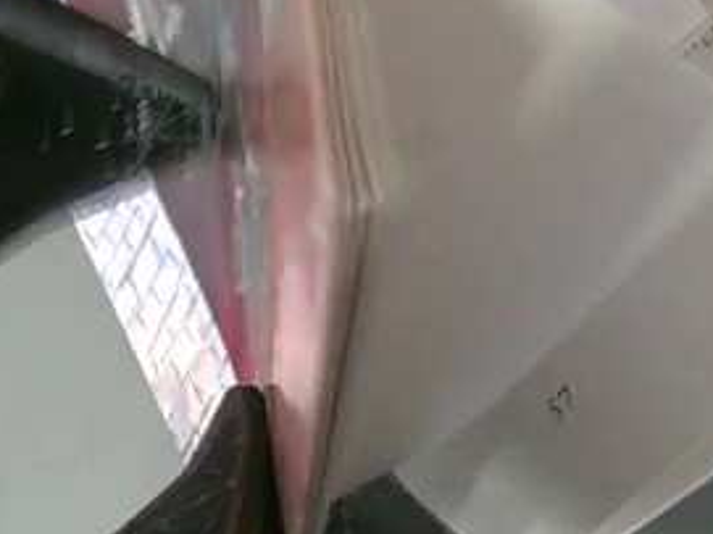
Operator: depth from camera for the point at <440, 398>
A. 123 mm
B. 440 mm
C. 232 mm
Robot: A. 123 mm
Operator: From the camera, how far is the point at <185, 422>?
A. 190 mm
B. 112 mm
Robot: A. 190 mm
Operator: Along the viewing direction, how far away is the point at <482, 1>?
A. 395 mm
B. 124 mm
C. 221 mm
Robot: B. 124 mm
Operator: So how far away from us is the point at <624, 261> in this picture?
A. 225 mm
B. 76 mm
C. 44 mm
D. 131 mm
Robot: D. 131 mm
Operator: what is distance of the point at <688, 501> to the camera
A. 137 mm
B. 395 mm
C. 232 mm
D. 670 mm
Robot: A. 137 mm
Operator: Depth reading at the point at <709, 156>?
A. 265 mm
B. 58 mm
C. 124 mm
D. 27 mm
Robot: C. 124 mm
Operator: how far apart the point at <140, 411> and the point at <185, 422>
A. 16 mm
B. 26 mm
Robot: B. 26 mm
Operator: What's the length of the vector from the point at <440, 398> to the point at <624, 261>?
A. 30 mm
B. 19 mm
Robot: A. 30 mm
